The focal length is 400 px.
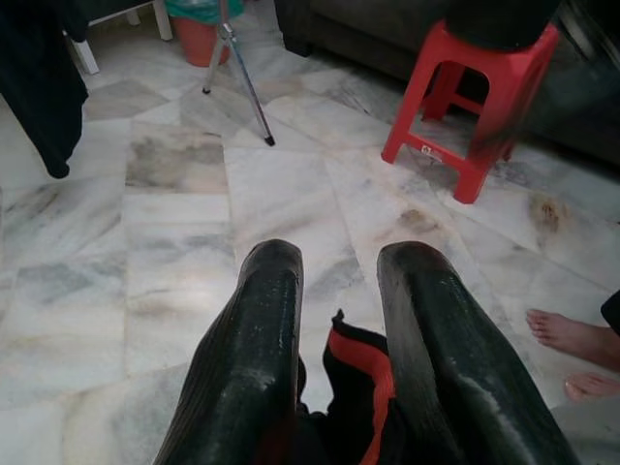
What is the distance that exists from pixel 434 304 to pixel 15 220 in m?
1.291

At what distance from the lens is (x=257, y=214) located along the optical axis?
1097mm

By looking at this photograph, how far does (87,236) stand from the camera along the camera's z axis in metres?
1.030

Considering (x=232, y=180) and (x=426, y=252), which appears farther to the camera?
(x=232, y=180)

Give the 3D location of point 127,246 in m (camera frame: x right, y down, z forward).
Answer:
(-0.482, 0.037, 1.016)

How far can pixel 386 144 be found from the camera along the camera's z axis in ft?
4.101

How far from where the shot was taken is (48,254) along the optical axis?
0.994 m

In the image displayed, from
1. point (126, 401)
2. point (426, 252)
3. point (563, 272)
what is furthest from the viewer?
point (563, 272)

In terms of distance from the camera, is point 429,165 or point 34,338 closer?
point 34,338

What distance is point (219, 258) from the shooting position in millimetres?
1002

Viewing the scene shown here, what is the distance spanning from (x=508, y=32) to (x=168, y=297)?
996 millimetres

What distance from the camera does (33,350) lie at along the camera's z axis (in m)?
0.842

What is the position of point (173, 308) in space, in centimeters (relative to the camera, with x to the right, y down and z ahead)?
(-32.2, 17.9, 91.1)

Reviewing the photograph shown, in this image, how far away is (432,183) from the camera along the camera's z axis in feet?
4.021

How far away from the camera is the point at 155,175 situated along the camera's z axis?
46.39 inches

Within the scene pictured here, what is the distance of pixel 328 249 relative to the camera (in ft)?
3.408

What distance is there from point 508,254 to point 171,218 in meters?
0.932

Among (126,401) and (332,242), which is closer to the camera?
(126,401)

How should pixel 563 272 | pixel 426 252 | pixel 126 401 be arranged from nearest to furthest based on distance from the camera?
pixel 426 252, pixel 126 401, pixel 563 272

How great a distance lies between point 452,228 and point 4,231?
1.232m

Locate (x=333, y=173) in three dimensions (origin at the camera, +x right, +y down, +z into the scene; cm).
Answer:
(7.1, -18.3, 122.2)

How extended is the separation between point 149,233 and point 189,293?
8.84 inches

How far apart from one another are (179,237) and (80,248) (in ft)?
0.828
